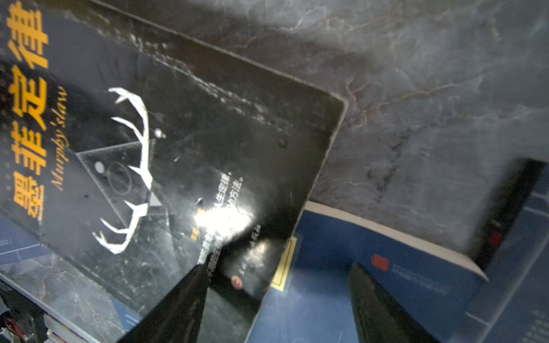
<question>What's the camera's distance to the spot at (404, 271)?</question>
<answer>3.5 inches</answer>
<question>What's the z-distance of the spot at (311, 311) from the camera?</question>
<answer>4.1 inches</answer>
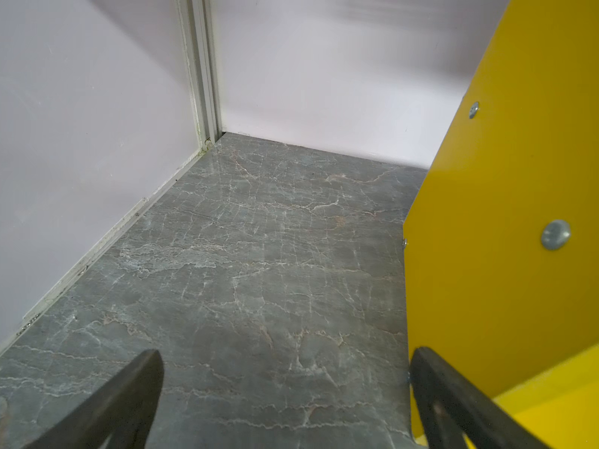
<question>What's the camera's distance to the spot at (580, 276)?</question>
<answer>3.4 inches</answer>
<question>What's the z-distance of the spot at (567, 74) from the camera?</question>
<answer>4.5 inches</answer>
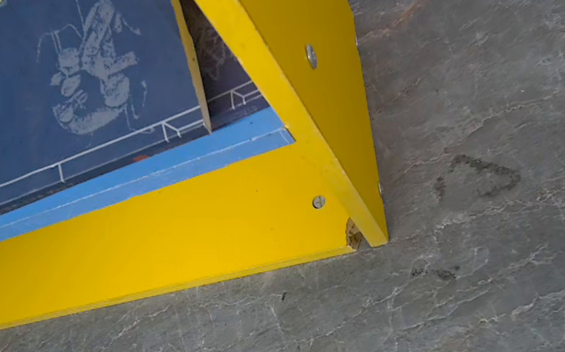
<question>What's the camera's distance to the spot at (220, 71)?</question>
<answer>8.2 inches</answer>
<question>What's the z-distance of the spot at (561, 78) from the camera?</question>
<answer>12.0 inches</answer>
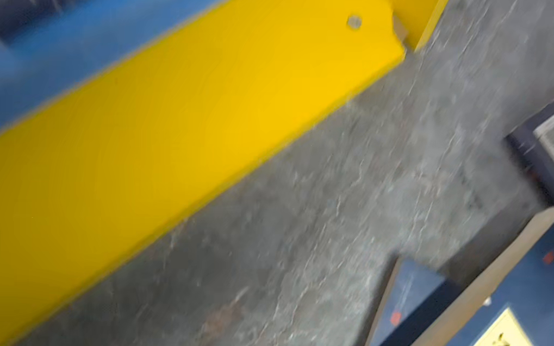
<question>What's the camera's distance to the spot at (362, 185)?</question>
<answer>9.3 inches</answer>
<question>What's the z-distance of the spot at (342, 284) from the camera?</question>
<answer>8.6 inches</answer>
